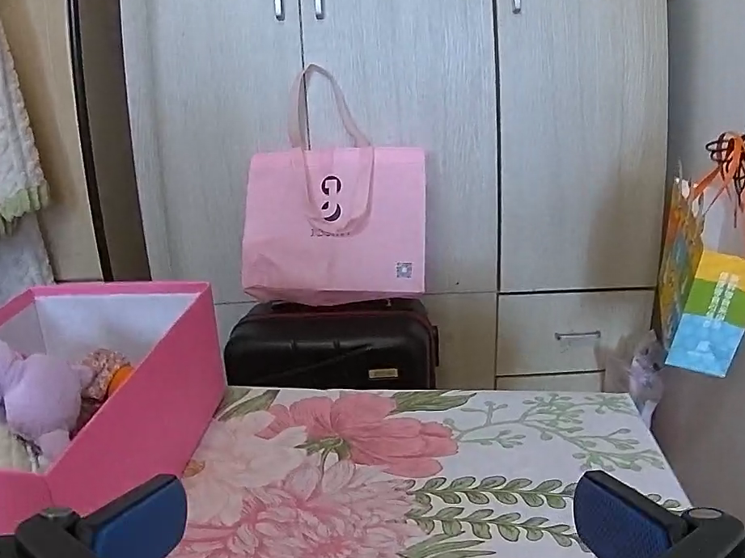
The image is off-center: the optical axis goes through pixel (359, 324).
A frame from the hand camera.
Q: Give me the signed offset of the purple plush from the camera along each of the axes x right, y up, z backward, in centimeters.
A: (-24.5, -3.5, -38.2)
